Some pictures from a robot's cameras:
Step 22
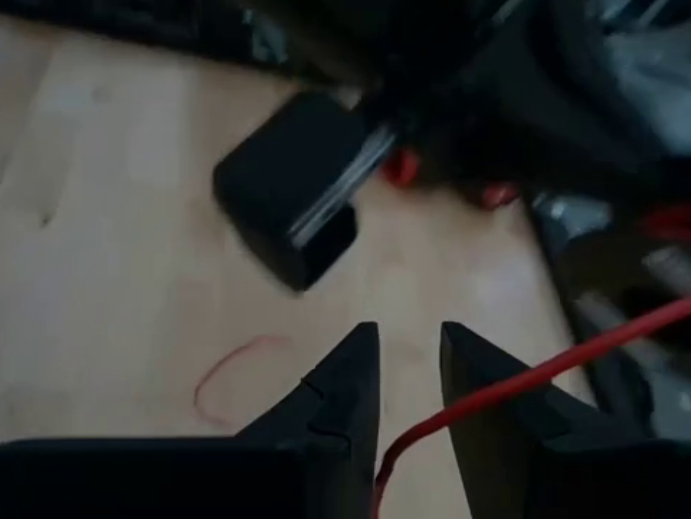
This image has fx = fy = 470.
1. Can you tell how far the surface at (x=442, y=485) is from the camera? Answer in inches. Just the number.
13.6
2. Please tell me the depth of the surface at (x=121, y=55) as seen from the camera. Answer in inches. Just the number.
19.1
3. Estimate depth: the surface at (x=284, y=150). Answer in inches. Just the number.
4.5
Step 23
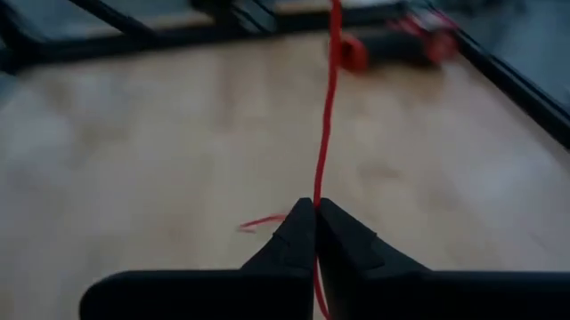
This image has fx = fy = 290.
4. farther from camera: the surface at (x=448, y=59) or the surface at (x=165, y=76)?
surface at (x=165, y=76)
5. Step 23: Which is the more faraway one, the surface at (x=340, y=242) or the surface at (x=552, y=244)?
surface at (x=552, y=244)
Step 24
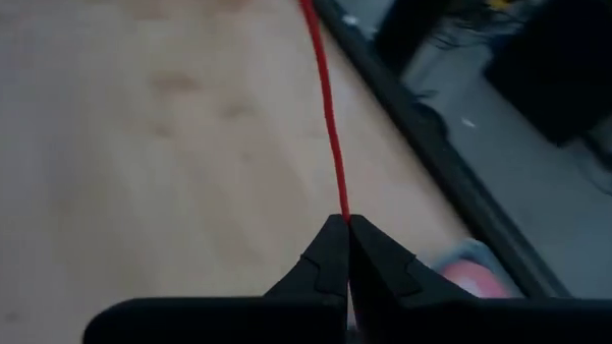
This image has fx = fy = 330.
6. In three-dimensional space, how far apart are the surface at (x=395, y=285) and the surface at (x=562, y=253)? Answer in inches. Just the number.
67.6
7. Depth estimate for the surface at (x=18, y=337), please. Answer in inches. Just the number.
7.3
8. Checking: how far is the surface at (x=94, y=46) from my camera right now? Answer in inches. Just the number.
11.8
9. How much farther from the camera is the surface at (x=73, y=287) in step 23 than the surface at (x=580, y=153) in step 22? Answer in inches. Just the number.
3.8
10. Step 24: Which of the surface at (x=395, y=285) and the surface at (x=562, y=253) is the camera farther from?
surface at (x=562, y=253)
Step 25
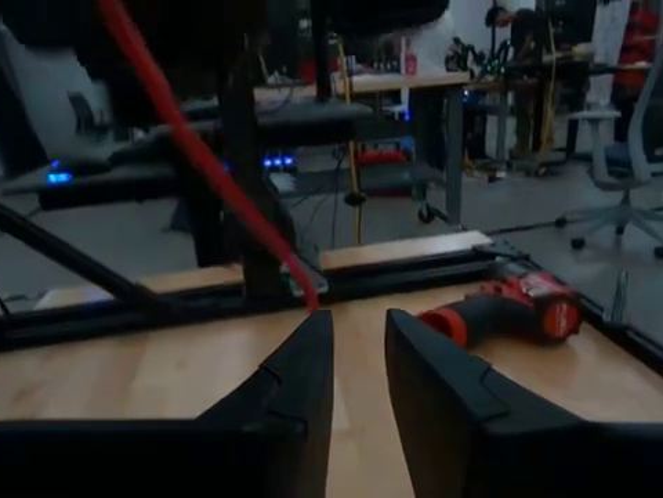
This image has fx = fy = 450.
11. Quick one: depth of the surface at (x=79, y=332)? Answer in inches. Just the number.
22.0
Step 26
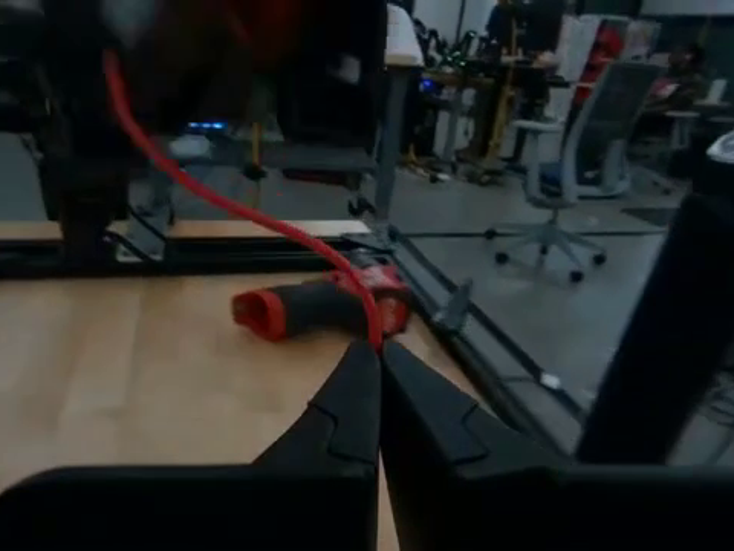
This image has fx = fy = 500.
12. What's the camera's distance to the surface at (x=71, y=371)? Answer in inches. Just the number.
15.7
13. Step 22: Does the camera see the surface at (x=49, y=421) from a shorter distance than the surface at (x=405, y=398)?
yes
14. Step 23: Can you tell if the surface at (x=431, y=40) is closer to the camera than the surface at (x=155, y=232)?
no
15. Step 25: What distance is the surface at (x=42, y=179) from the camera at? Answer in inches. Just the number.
35.0
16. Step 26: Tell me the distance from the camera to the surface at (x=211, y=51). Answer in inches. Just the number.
5.8
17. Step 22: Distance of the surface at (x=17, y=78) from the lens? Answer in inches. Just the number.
17.0
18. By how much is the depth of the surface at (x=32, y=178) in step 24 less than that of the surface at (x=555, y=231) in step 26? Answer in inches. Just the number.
104.6
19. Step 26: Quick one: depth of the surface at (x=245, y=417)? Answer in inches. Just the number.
15.1
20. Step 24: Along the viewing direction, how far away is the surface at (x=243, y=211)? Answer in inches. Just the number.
10.2
